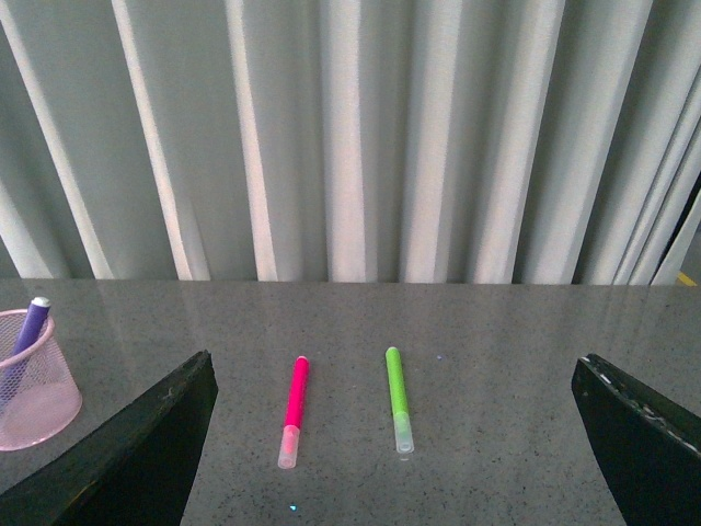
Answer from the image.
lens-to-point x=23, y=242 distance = 649 millimetres
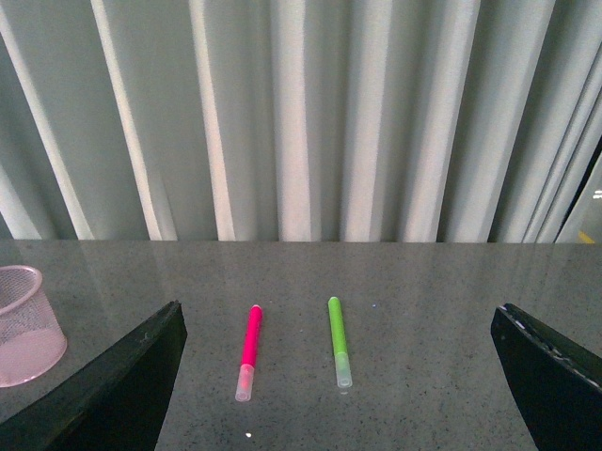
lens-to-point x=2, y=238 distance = 701 millimetres
